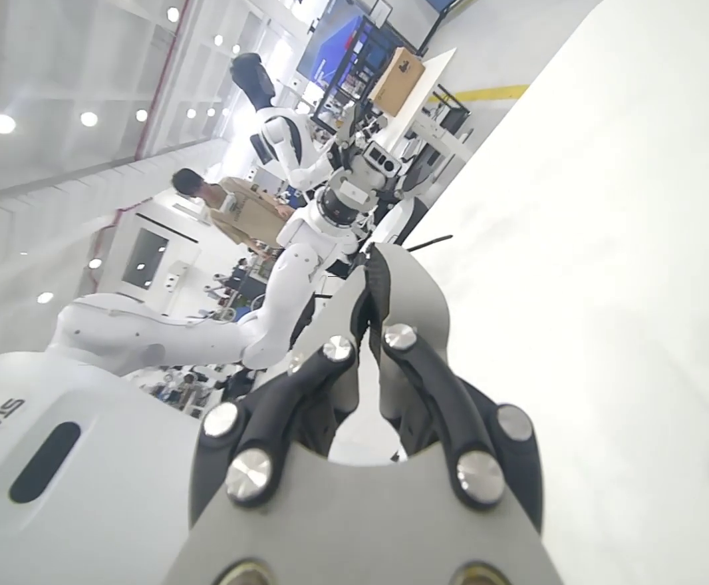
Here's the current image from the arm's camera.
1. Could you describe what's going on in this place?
This looks like a bright indoor robotics workspace, seen past a two-fingered gripper pointing into the room, with the view tilted to one side. White robots stand near a pale work surface, and a person in a tan top is in the background. Tables and assorted equipment fill the space behind them.
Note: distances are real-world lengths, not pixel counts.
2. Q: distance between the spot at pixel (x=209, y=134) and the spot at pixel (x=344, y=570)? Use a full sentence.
The Euclidean distance from the spot at pixel (x=209, y=134) to the spot at pixel (x=344, y=570) measures 247.6 in.
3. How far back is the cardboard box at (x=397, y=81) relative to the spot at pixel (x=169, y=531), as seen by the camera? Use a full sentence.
Relative to the spot at pixel (x=169, y=531), the cardboard box at (x=397, y=81) is further back by 49.1 in.
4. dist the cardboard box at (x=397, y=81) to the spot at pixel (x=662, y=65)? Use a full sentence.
distance from the cardboard box at (x=397, y=81) to the spot at pixel (x=662, y=65) is roughly 64.5 in
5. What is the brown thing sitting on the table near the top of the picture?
A cardboard box
